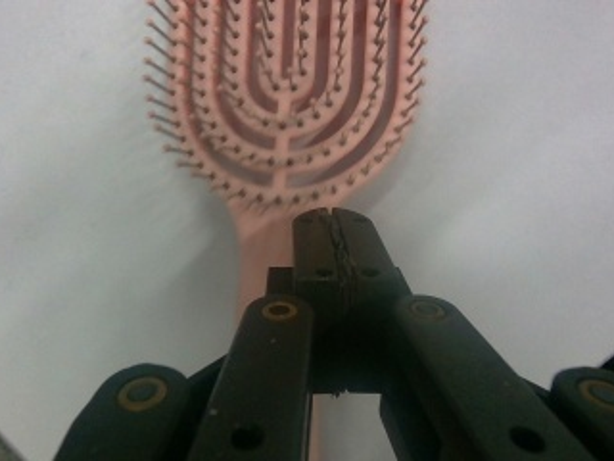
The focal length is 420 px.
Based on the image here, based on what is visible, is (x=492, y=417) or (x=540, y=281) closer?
(x=492, y=417)

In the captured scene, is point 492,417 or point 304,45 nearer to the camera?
point 492,417

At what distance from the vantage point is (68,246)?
5.41 inches

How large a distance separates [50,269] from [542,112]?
0.165 metres

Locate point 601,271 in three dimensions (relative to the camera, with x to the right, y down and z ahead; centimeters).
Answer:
(8.9, 1.2, 12.9)

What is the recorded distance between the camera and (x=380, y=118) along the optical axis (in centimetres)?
12.0

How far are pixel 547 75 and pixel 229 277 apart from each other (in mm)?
113

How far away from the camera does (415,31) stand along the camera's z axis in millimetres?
119

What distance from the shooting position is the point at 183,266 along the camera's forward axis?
0.446 ft

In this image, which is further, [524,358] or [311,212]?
[524,358]

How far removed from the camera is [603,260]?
12.8 cm

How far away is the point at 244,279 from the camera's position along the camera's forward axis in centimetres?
11.3

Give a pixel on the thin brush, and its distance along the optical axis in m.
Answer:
(290, 91), 0.119 m

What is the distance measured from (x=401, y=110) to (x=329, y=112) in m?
0.021

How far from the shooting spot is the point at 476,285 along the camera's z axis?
13.1 cm

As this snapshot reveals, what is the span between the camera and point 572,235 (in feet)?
0.419

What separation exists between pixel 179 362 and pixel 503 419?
116mm

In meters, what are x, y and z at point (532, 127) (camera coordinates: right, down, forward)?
(0.066, -0.030, 0.125)
